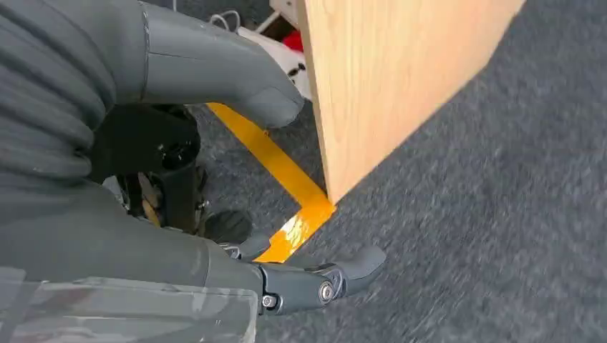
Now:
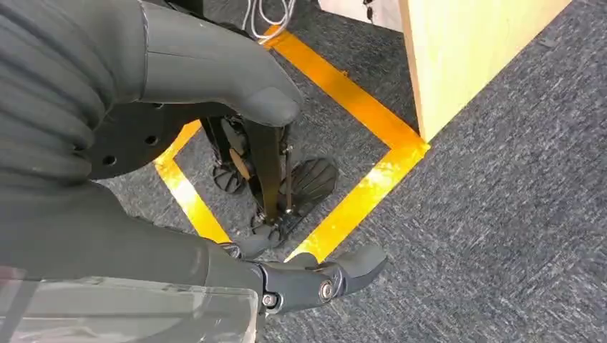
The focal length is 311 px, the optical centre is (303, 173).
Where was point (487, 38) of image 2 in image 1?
[383, 126]
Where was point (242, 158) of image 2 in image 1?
[155, 211]
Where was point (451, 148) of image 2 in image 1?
[353, 212]
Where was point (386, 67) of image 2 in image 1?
[302, 132]
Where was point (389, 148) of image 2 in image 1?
[300, 207]
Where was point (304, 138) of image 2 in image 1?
[221, 189]
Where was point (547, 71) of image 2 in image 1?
[427, 155]
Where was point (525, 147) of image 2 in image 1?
[410, 215]
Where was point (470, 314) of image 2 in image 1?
out of view
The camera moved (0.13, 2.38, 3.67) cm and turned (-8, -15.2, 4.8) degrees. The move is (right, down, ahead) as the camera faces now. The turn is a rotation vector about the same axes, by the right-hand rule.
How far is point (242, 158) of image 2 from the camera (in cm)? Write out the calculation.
Match in image 1: (155, 211)
Lens distortion: small
Corrected for the turn = (155, 211) rotated by (8, 15.2, -4.8) degrees = (249, 174)
Disparity in y = 174 - 158 = 16 px
Pixels from centre = 174 - 173 = 1 px
Depth = (focal length × move down - pixels from centre × move ahead) / disparity = (311 × 2.38 - 1 × 3.67) / 16 = (740.18 - 3.67) / 16 = 736.51 / 16 = 46.0 cm
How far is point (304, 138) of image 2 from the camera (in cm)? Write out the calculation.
Match in image 1: (221, 189)
Lens distortion: small
Corrected for the turn = (221, 189) rotated by (8, 15.2, -4.8) degrees = (305, 149)
Disparity in y = 149 - 138 = 11 px
Pixels from centre = 149 - 173 = -24 px
Depth = (focal length × move down - pixels from centre × move ahead) / disparity = (311 × 2.38 - (-24) × 3.67) / 11 = (740.18 - (-88.08)) / 11 = 828.26 / 11 = 75.3 cm
